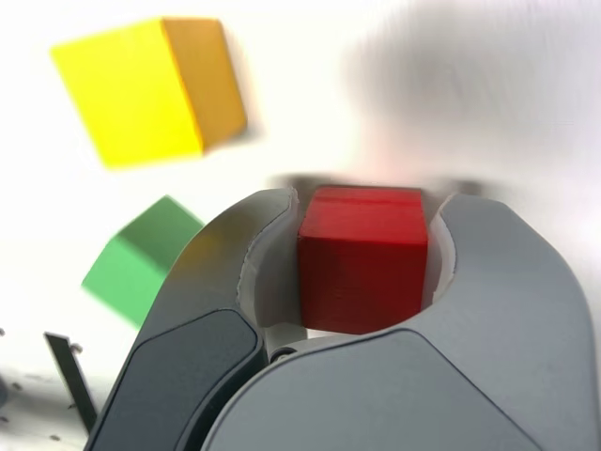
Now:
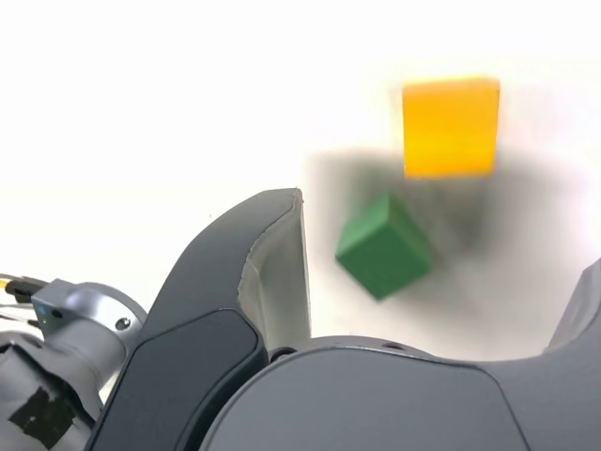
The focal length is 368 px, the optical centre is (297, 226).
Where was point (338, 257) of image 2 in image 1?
[84, 282]
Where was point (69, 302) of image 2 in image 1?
out of view
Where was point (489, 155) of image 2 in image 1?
[191, 130]
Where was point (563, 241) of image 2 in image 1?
hidden
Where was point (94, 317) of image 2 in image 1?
out of view
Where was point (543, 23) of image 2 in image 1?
out of view
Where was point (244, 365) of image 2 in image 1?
on the gripper
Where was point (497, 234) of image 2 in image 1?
hidden
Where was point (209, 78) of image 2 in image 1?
out of view
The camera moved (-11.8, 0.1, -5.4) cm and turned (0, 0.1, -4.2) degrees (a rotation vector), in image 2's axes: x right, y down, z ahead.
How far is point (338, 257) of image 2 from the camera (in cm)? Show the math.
Match in image 1: (84, 282)
Lens distortion: small
Corrected for the turn = (84, 282) rotated by (0, -0.1, 4.2) degrees = (80, 266)
Disparity in x = 80 - 338 = -258 px
Pixels from centre = 80 - 297 = -217 px
Depth = (focal length × move right - pixels from centre × move ahead) / disparity = (368 × (-11.8) - (-217) × (-5.4)) / (-258) = (-4342.4 - 1171.8) / (-258) = -5514.2 / (-258) = 21.4 cm
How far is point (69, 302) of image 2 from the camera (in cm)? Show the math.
Match in image 1: out of view, so can't triangulate
Depth by eye ≈ 32.5 cm
